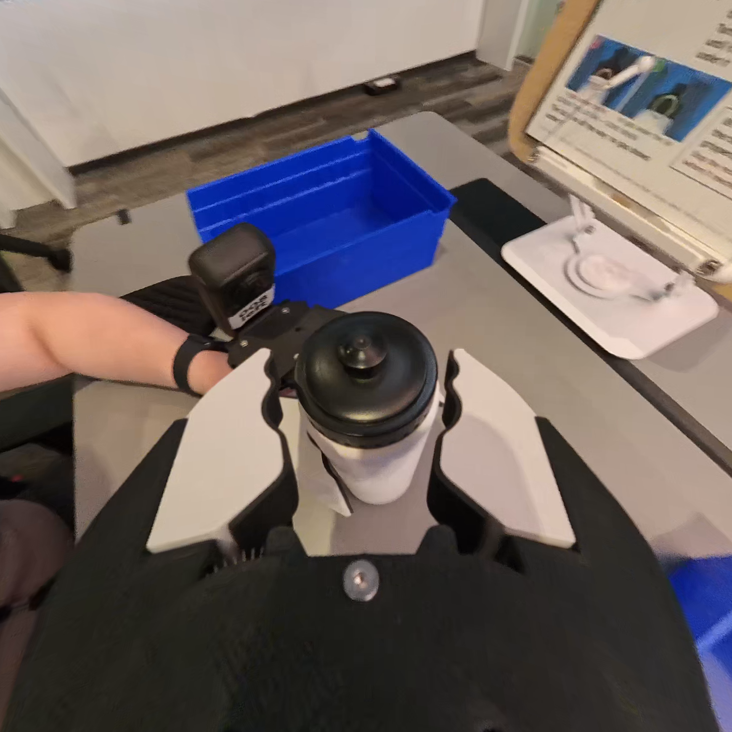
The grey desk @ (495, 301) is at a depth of 40.9 centimetres.
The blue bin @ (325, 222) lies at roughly 51.2 centimetres from the camera.
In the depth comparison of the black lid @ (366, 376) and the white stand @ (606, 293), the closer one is the black lid.
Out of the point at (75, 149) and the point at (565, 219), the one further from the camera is the point at (75, 149).
